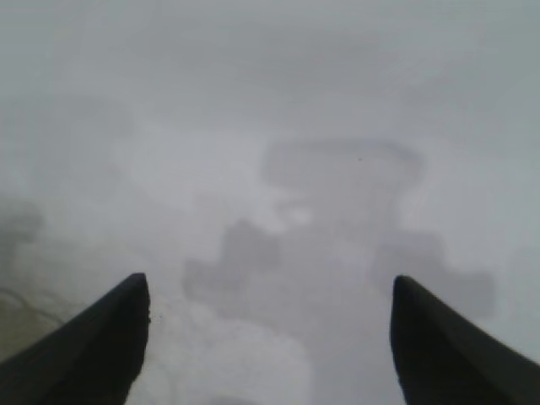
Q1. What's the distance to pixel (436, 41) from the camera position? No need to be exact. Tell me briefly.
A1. Roughly 253 millimetres from the viewpoint.

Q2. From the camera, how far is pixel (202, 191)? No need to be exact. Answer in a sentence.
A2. The depth is 270 millimetres.

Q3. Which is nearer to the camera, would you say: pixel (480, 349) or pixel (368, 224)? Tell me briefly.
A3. Should be pixel (480, 349).

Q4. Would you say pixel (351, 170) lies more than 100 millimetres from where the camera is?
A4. yes

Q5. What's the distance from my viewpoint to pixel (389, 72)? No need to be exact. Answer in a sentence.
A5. That's 256 millimetres.

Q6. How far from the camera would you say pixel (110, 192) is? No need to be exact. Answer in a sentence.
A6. That's 280 millimetres.

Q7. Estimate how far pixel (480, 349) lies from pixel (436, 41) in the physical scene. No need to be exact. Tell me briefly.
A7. Roughly 213 millimetres.

